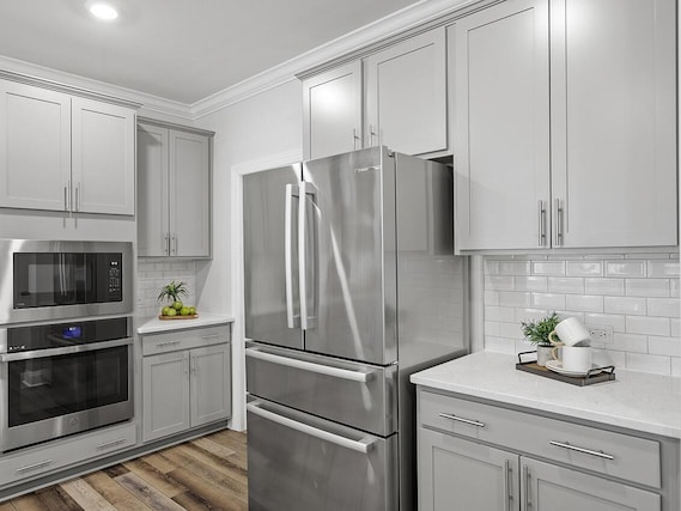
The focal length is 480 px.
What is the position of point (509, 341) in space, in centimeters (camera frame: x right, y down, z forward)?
(86, 44, 247)

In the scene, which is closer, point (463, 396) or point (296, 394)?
point (463, 396)

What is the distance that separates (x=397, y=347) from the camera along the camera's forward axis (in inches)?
80.9

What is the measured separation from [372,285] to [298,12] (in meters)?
1.72

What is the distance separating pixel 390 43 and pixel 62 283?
2.43 m

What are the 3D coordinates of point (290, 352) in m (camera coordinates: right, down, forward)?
(-0.25, 0.48, 2.38)

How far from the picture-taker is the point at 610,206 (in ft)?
6.02

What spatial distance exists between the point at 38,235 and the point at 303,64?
206cm

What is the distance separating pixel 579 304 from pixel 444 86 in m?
1.20

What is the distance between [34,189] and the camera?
9.63 feet

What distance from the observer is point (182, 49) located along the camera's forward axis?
10.5ft

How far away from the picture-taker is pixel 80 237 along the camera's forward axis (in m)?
3.14

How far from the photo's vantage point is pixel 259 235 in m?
2.51

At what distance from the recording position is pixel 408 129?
243 centimetres

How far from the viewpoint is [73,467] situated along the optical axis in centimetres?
307

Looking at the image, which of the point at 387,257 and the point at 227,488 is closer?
the point at 387,257

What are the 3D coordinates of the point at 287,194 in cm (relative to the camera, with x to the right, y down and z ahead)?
(-25, -29, 229)

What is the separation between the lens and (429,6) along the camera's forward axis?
8.74 ft

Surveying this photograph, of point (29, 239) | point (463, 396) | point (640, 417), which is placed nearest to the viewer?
point (640, 417)

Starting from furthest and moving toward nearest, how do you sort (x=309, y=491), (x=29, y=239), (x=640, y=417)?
(x=29, y=239) → (x=309, y=491) → (x=640, y=417)

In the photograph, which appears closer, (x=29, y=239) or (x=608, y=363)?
(x=608, y=363)

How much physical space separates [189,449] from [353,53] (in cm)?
295

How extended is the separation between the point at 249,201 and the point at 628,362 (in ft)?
6.41
